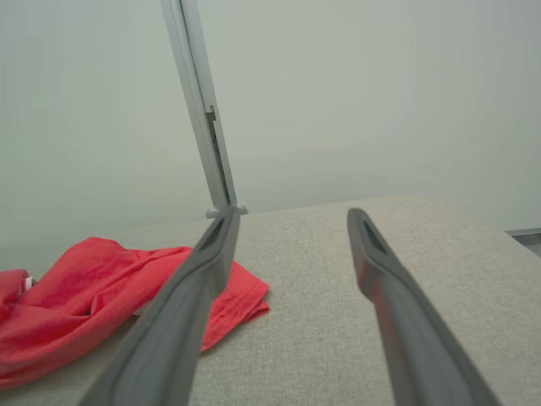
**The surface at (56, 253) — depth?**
Looks like 42.4 centimetres.

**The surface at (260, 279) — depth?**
Looks like 28.0 centimetres.

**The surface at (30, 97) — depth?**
Looks like 64.3 centimetres.

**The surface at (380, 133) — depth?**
Looks like 64.6 centimetres.

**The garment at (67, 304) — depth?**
Looks like 25.9 centimetres.

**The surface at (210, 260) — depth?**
Looks like 8.1 centimetres.

